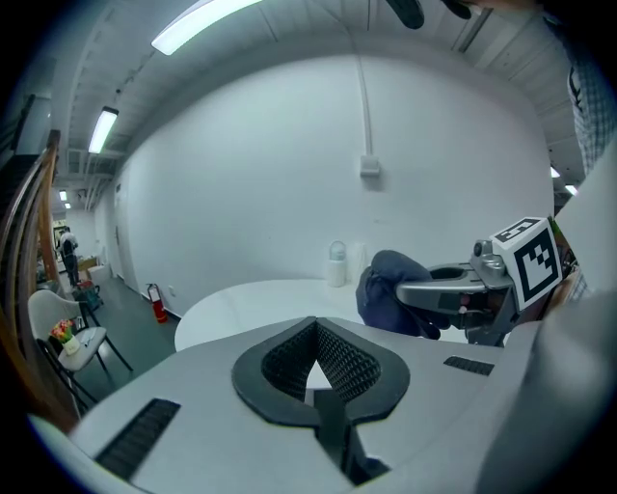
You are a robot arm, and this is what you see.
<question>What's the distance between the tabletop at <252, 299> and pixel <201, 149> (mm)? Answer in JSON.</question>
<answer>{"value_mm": 1115}</answer>
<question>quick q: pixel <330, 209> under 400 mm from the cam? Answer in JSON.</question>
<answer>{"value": false}</answer>
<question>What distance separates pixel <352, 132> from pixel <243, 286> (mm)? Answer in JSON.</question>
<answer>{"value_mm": 953}</answer>
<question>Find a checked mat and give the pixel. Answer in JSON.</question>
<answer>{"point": null}</answer>
